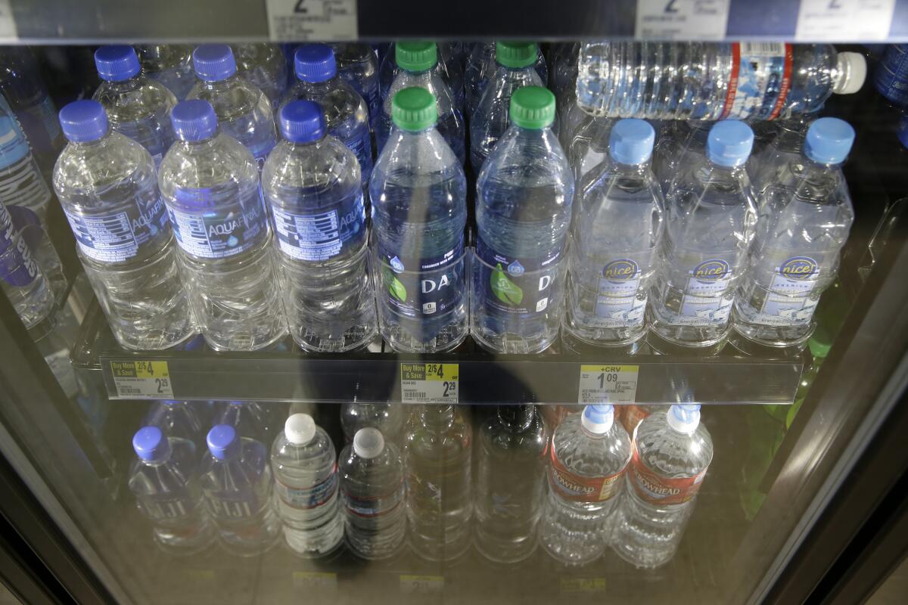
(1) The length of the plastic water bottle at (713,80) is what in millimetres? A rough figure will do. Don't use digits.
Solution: Two hundred sixty millimetres
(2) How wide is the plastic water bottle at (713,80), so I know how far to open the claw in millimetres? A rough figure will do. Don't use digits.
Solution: Sixty-six millimetres
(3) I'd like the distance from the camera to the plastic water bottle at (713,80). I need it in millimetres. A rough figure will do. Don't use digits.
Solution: One thousand one hundred twenty-six millimetres
